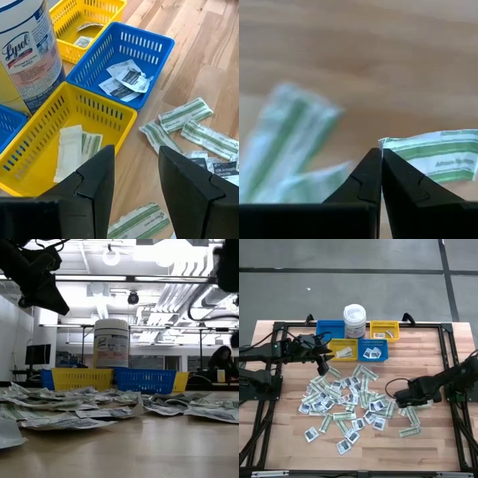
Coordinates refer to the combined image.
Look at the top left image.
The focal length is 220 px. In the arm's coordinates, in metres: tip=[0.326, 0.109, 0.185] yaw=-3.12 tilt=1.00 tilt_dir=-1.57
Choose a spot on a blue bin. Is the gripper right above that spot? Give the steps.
Blue bin: pixel (128, 56)
Spot straight below the gripper: (125, 229)
Error right in the picture ≈ 0.009 m
Error up in the picture ≈ 0.283 m
Picture right, in the arm's axes = (cos(yaw), sin(yaw)) = (cos(-3.12), sin(-3.12)) = (-1.000, -0.022)
Picture up, in the arm's axes = (-sin(yaw), cos(yaw)) = (0.022, -1.000)
Move = error right × picture right + error up × picture up = 0.009 × (-1.000, -0.022) + 0.283 × (0.022, -1.000) = (-0.003, -0.283) m
Target = tip + move = (0.326, 0.109) + (-0.003, -0.283) = (0.323, -0.174) m
Distance to move = √((-0.003)² + (-0.283)²) = 0.283 m
Lined up (within 0.02 m)? 0.283 ≥ 0.02, so no
